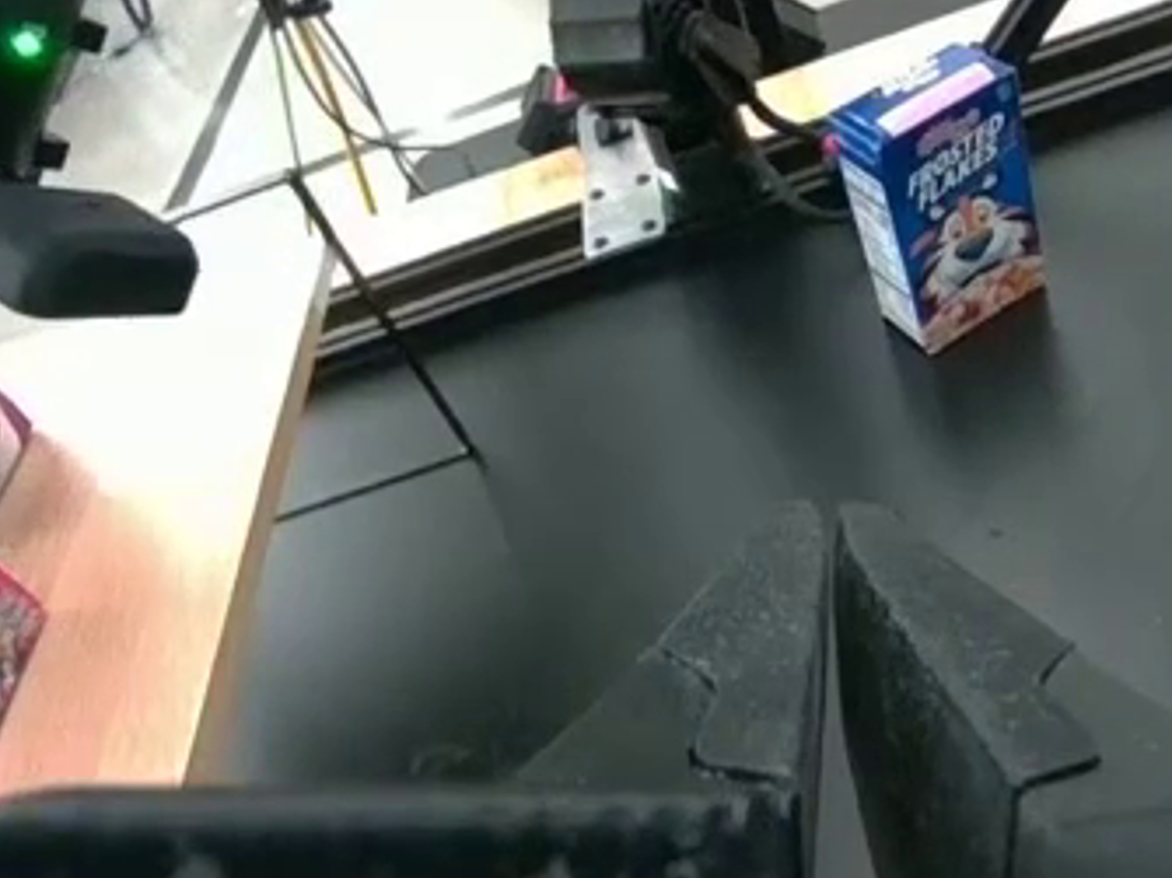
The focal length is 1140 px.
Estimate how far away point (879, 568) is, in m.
0.088
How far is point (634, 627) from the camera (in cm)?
47.5
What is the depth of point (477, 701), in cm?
47.2
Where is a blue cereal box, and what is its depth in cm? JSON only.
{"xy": [935, 169], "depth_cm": 48.5}
